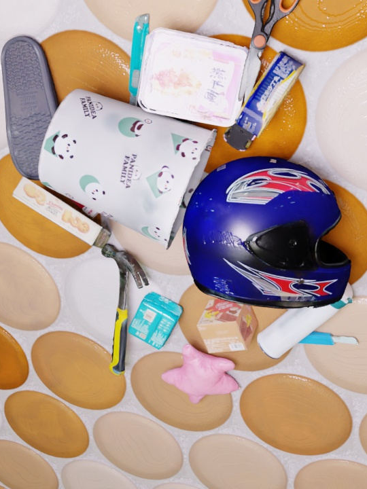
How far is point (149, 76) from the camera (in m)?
1.10
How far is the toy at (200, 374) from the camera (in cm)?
145.9
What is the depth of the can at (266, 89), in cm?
101.4
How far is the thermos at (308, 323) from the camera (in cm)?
126.4
